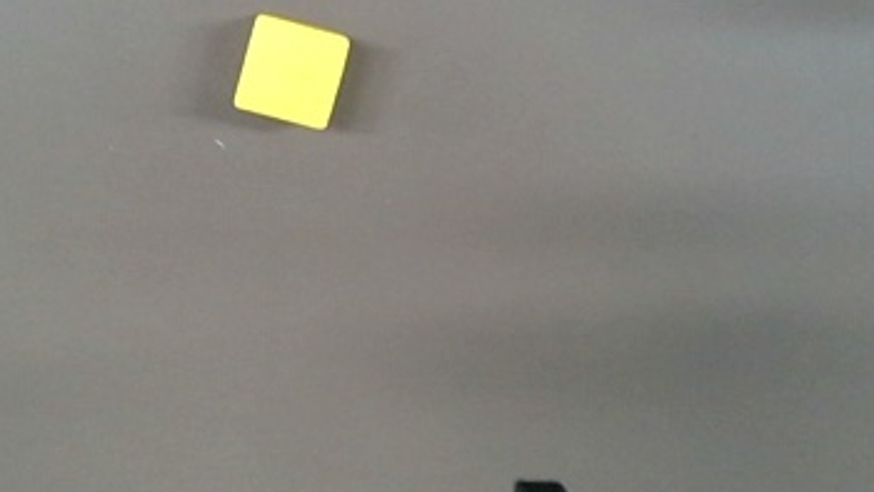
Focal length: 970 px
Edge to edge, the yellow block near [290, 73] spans 49 mm.
